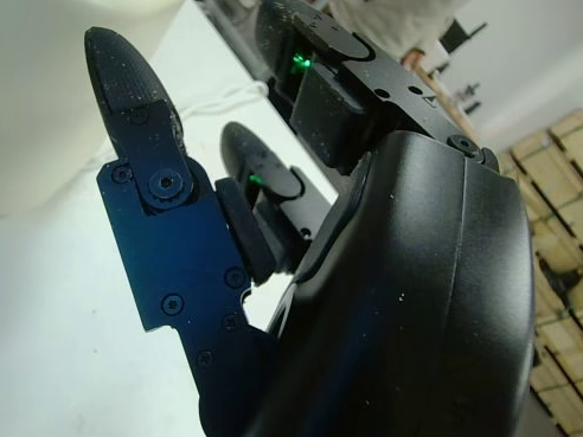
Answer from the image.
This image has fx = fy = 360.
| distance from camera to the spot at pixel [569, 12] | 2739 mm |
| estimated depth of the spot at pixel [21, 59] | 133 mm |
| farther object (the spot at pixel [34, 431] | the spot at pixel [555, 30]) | the spot at pixel [555, 30] |
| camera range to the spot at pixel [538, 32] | 2843 mm |
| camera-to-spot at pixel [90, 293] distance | 229 mm |
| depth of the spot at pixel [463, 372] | 54 mm |
